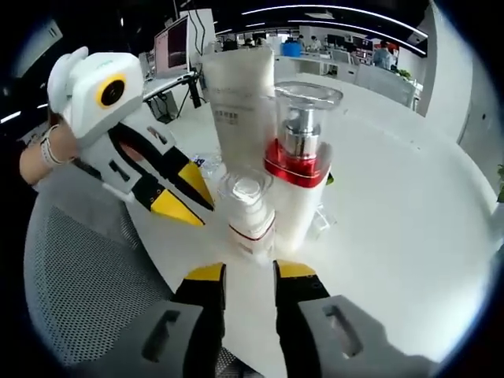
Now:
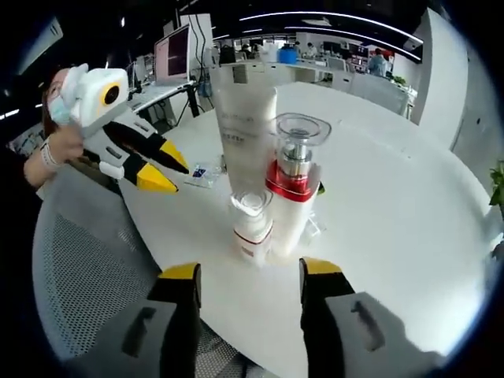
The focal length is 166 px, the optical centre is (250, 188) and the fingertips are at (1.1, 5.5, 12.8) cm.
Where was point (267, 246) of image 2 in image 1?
[268, 241]
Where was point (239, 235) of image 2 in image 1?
[235, 229]
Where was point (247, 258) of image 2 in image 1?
[246, 256]
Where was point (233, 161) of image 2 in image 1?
[228, 142]
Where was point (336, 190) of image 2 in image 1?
[345, 183]
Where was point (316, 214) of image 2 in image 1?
[324, 206]
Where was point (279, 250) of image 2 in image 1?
[283, 247]
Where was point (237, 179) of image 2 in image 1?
[234, 164]
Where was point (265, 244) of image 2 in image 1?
[266, 240]
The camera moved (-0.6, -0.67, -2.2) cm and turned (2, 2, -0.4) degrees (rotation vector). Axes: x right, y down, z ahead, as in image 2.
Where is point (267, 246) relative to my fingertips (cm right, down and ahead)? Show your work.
Same point in image 1: (268, 241)
Lens distortion: small
With the camera's turn undone = (268, 241) rotated by (-2, -2, 0.4) degrees = (262, 247)
Parallax in x = 262 - 267 = -5 px, too small to triangulate
Estimated depth ~ 15.2 cm
Right of the camera ~ 1.6 cm
Down from the camera ~ 5.5 cm
Offset = (right, down, depth) - fingertips = (1.6, 5.5, 15.2) - (1.1, 5.5, 12.8) = (0.5, 0.0, 2.4) cm
Is that point where the fingertips would close? no
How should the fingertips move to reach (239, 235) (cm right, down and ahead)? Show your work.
Same point in image 1: (235, 229)
Lens distortion: small
With the camera's turn undone = (235, 229) rotated by (-2, -2, 0.4) degrees = (229, 235)
Parallax in x = 229 - 239 = -10 px
Pixels from centre = 229 - 250 = -21 px
Depth = (focal length * move right - pixels from centre * move ahead) / parallax = (166 * (-0.6) - (-21) * (-2.2)) / (-10) = (-99.6 - 46.2) / (-10) = -145.8 / (-10) = 14.6 cm
Right of the camera = (x - centre x) * depth / focal length = (239 - 250) * 14.6 / 166 = -1.0 cm
Down from the camera = (y - centre y) * depth / focal length = (235 - 188) * 14.6 / 166 = 4.1 cm
Offset = (right, down, depth) - fingertips = (-1.0, 4.1, 14.6) - (1.1, 5.5, 12.8) = (-2.1, -1.4, 1.8) cm
Is that point where the fingertips would close? no
